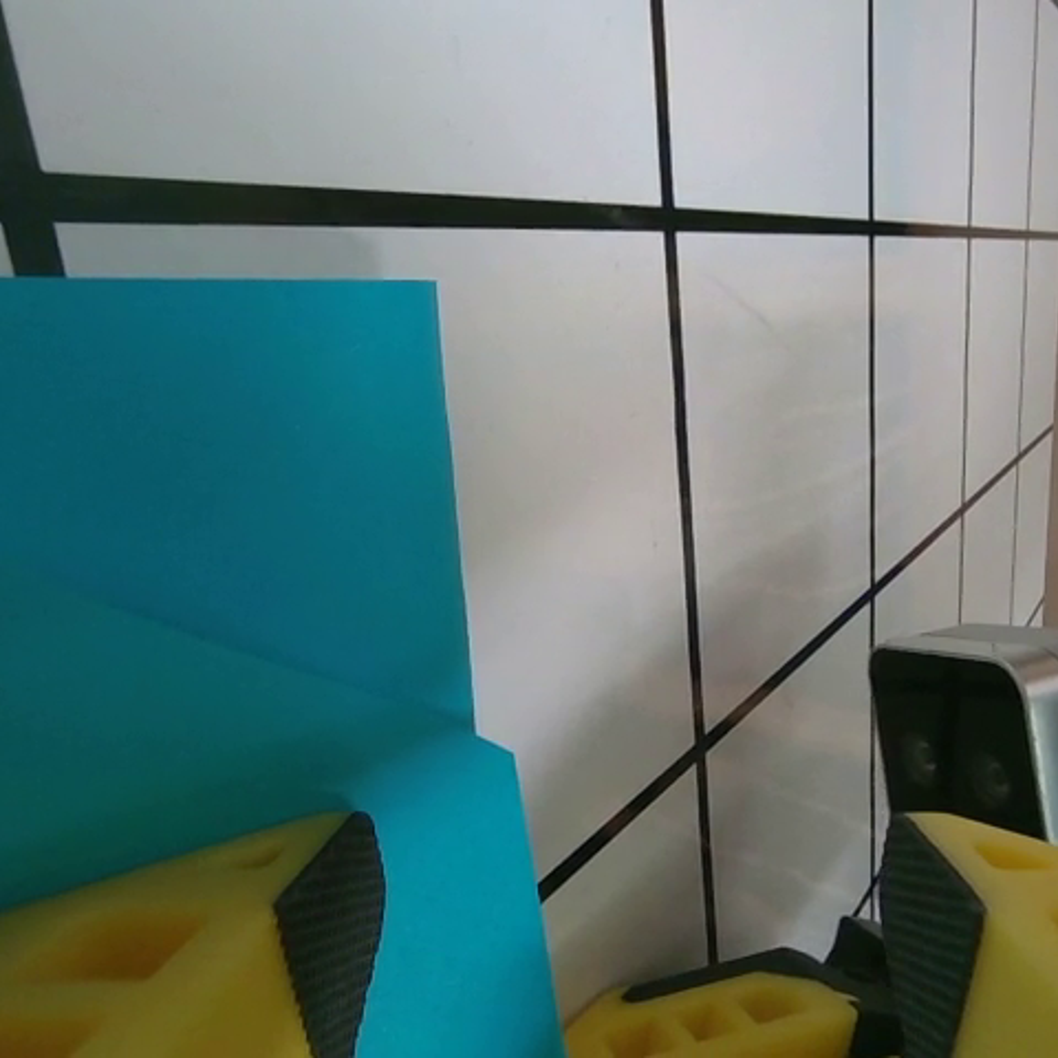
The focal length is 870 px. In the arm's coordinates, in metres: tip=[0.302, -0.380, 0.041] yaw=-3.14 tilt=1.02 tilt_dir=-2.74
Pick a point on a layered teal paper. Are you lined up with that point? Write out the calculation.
Layered teal paper: at (192, 594)
Going straight down, the gripper lands at: (464, 798)
Gap right in the picture: about -0.033 m
Gap up in the picture: about 0.031 m
Picture right, in the arm's axes = (cos(yaw), sin(yaw)) = (cos(-3.14), sin(-3.14)) = (-1.000, -0.002)
Picture up, in the arm's axes = (-sin(yaw), cos(yaw)) = (0.002, -1.000)
Move = gap right * picture right + gap up * picture up = -0.033 * (-1.000, -0.002) + 0.031 * (0.002, -1.000) = (0.033, -0.031) m
New position = tip + move = (0.302, -0.380) + (0.033, -0.031) = (0.335, -0.411) m
Distance to move = sqrt(0.033^2 + (-0.031)^2) = 0.045 m
Lined up (within 0.02 m)? 0.045 >= 0.02, so no
